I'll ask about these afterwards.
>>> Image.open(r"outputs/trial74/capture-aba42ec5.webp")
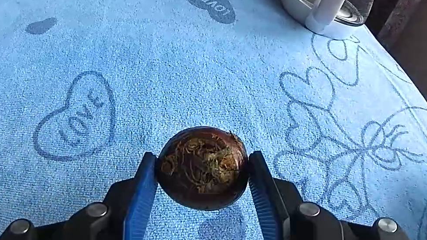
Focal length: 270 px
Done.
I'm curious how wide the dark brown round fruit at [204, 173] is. 0.040 meters.
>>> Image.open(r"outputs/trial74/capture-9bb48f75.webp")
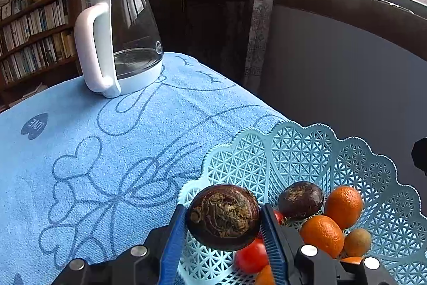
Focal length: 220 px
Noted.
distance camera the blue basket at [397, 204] 0.153 meters.
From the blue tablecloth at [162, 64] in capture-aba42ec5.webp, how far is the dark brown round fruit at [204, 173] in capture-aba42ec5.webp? 0.147 meters.
